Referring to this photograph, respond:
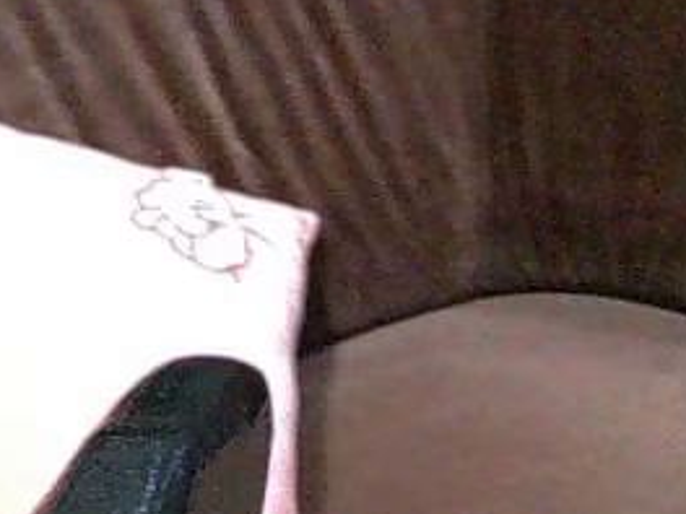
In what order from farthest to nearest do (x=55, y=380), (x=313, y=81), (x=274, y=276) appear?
(x=313, y=81) > (x=274, y=276) > (x=55, y=380)

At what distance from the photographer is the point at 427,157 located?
0.76 m

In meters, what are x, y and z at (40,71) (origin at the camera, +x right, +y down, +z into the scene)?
(-0.190, -0.116, 0.694)

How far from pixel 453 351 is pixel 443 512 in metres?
0.17

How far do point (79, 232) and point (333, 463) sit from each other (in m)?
0.21

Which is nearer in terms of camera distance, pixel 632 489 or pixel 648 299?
pixel 632 489

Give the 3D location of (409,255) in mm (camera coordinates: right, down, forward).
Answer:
(48, 0, 783)

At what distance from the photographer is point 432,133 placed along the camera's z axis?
2.474 ft

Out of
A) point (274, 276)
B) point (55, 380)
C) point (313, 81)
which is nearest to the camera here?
point (55, 380)

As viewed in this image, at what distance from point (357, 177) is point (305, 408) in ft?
0.54

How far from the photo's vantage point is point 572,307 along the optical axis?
30.48 inches

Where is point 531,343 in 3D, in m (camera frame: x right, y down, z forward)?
(0.131, 0.061, 0.738)

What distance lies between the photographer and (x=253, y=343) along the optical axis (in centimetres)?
58.5

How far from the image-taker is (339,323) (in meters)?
0.79

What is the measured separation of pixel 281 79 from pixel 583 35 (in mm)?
203

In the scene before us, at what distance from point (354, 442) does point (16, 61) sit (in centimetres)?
32.0

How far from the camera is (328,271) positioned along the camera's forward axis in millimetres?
769

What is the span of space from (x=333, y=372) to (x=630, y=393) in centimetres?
21.0

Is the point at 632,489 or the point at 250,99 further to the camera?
the point at 250,99

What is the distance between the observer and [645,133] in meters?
0.70

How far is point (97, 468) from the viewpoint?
0.08 m

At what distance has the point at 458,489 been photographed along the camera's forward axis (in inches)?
24.50

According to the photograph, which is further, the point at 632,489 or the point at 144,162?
the point at 144,162
